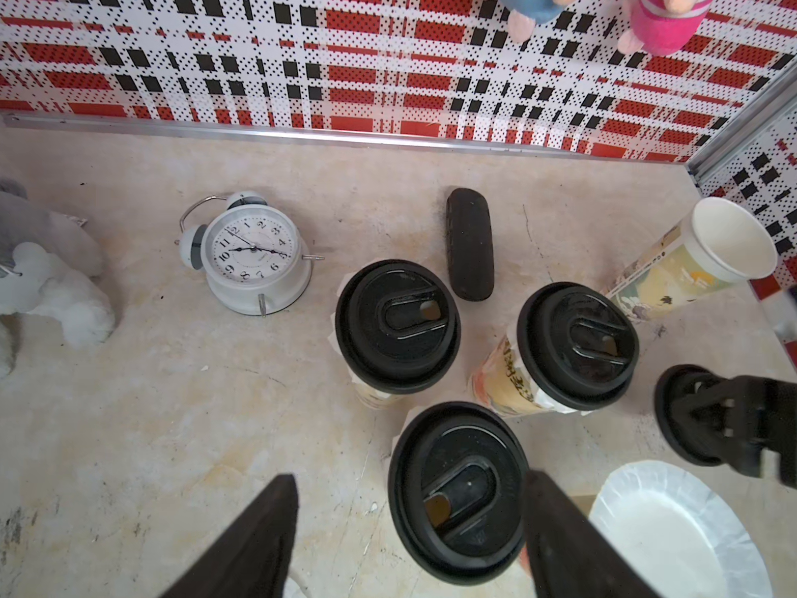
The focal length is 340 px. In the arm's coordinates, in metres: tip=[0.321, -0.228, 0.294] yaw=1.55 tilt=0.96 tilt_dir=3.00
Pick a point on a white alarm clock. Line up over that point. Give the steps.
White alarm clock: at (248, 254)
Where the gripper would land: (358, 488)
Error right in the image ≈ -0.139 m
Error up in the image ≈ 0.216 m
Image right, in the arm's axes = (cos(yaw), sin(yaw)) = (cos(1.55), sin(1.55)) = (0.021, 1.000)
Image up, in the arm's axes = (-sin(yaw), cos(yaw)) = (-1.000, 0.021)
Move = error right × image right + error up × image up = -0.139 × (0.021, 1.000) + 0.216 × (-1.000, 0.021) = (-0.219, -0.134) m
Goal = tip + move = (0.321, -0.228) + (-0.219, -0.134) = (0.102, -0.362) m
Length of the move = √((-0.219)² + (-0.134)²) = 0.257 m
Lined up already (within 0.02 m)? 0.257 ≥ 0.02, so no
